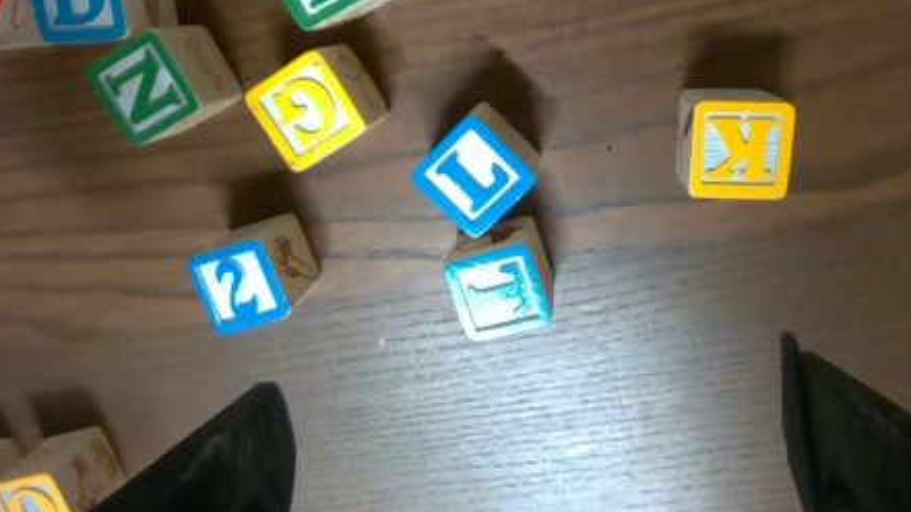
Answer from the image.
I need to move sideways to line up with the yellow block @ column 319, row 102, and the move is 0.06m to the left.
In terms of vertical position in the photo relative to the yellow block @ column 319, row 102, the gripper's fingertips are further down.
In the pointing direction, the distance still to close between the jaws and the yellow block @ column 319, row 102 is 0.13m.
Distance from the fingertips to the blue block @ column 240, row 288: 0.17m.
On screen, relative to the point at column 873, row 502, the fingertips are higher.
